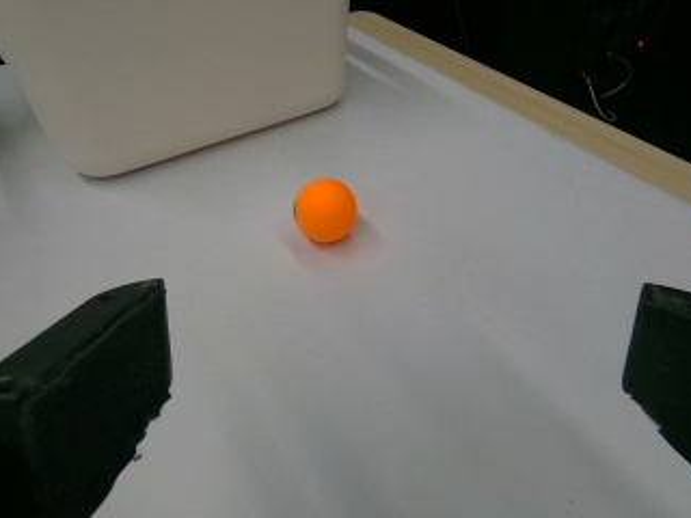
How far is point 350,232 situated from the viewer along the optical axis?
311mm

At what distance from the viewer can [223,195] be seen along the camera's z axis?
33.9 cm

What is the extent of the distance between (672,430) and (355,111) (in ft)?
1.257

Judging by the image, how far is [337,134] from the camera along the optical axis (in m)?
0.396

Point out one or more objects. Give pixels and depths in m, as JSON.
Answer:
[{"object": "bin", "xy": [163, 74], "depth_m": 0.318}, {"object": "ball", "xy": [324, 208], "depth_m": 0.280}]

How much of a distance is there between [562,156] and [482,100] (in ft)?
0.339

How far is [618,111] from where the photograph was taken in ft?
4.557

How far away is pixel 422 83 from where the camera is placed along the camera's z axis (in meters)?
0.461

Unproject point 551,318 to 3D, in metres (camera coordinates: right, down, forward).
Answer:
(0.114, 0.033, 0.258)

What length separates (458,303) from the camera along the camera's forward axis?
266mm

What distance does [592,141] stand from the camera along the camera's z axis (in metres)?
0.413

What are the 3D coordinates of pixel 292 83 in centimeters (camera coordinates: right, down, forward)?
(-4.3, -14.2, 38.0)

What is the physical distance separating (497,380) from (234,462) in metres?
0.130

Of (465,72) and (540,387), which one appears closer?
(540,387)

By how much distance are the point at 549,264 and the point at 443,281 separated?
6.8 centimetres

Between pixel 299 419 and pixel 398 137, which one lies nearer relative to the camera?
pixel 299 419

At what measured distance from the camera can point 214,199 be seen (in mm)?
337

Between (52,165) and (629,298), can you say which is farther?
(52,165)
